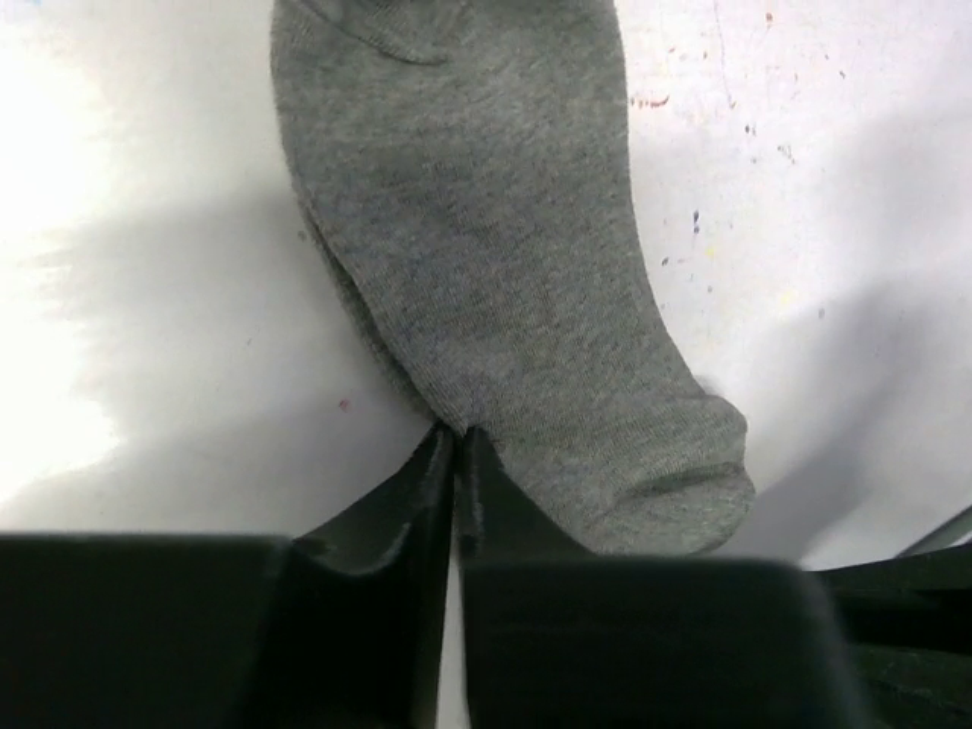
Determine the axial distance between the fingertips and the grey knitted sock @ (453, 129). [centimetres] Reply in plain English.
The fingertips would draw level with the grey knitted sock @ (453, 129) after a forward move of 4cm.
